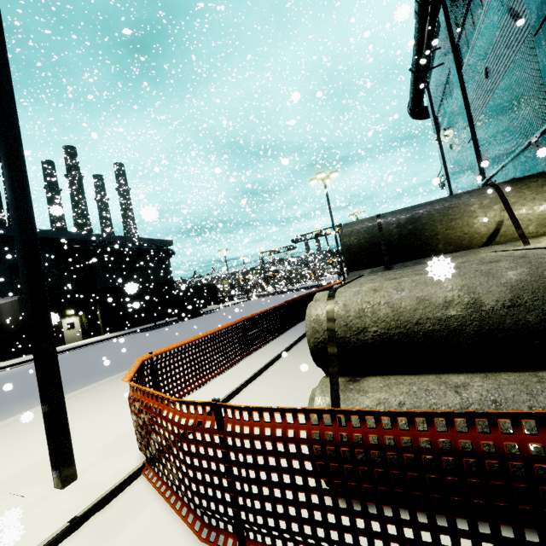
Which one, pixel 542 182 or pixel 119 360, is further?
pixel 119 360

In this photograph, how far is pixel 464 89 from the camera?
14.3 metres

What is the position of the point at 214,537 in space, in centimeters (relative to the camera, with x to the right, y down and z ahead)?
(-51, 232, 239)

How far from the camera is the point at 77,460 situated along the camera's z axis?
388cm

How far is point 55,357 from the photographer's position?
344 centimetres

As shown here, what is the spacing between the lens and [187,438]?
2.37 m

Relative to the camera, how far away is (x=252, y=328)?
847 centimetres

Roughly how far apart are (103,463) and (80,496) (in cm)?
61

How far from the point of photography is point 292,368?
6.51 meters

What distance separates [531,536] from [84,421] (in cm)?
654

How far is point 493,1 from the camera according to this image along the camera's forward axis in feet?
32.6

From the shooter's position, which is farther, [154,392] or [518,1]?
[518,1]

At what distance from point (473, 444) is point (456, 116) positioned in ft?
69.0

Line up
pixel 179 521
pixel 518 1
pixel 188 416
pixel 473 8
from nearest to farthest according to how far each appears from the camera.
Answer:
pixel 188 416, pixel 179 521, pixel 518 1, pixel 473 8

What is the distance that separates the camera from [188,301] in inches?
1203

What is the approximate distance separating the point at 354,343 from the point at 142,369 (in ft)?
12.6

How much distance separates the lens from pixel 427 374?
2631 millimetres

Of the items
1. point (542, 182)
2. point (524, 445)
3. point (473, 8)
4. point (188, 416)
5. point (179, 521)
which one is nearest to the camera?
point (524, 445)

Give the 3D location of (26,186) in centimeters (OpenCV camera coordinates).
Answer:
(-317, -111, 350)

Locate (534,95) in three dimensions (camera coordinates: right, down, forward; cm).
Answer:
(834, -568, 871)

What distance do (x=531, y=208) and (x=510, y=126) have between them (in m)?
5.96

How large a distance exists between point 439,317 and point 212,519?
2.87 meters
